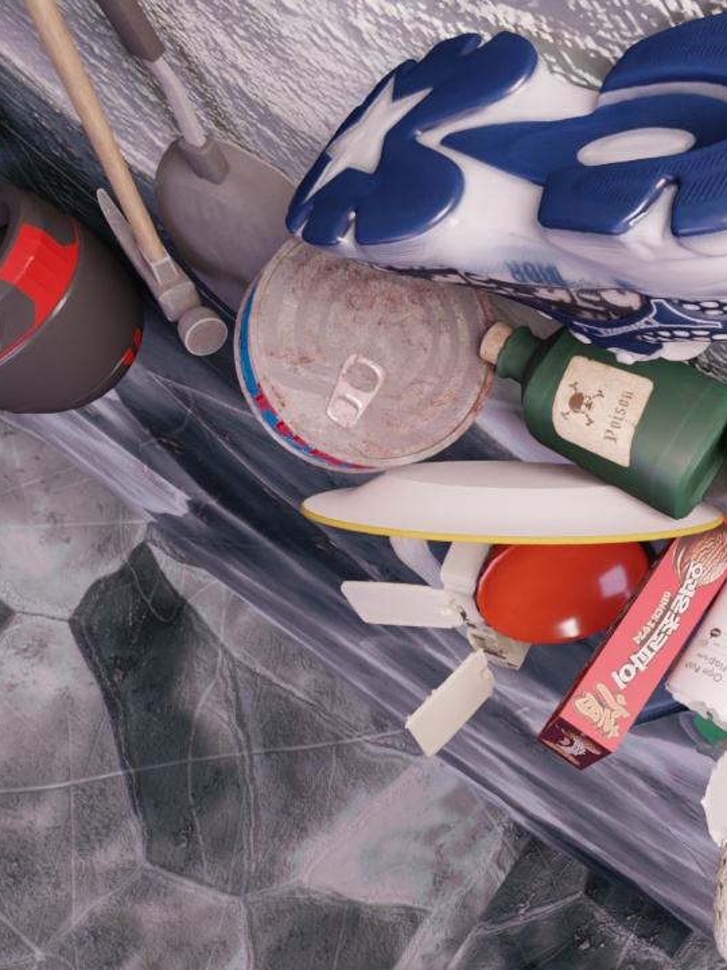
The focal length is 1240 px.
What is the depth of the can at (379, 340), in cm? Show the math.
Endpoints: (235, 369), (493, 369)
Physical size ~ 13.4 cm
Size in the image = 493 - 235 = 258 px
Depth = focal length * physical size / size in the image = 1240 * 13.4 / 258 = 64.4 cm
